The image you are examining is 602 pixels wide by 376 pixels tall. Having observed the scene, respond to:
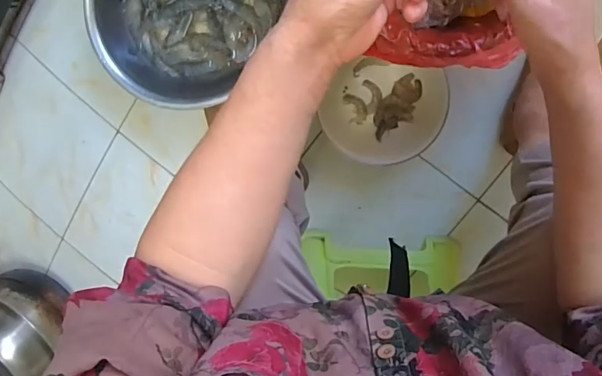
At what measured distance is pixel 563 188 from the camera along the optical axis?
31.6 cm

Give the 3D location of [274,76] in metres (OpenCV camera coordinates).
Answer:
(-0.016, -0.067, 0.283)

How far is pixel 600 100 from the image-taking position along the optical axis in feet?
0.872

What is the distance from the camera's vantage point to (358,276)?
77.9 centimetres

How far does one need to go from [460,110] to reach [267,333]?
0.587 m

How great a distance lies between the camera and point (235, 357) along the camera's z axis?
273mm

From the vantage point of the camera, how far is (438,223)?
83.6 cm

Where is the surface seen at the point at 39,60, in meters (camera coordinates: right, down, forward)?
(-0.521, -0.224, 0.817)

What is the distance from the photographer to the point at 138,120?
845 mm

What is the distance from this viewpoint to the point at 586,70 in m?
0.259

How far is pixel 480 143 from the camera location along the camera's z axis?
78.3 centimetres

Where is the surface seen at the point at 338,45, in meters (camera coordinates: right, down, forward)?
(0.022, -0.085, 0.278)

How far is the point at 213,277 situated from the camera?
1.075 feet

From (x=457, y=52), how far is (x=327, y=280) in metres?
0.442
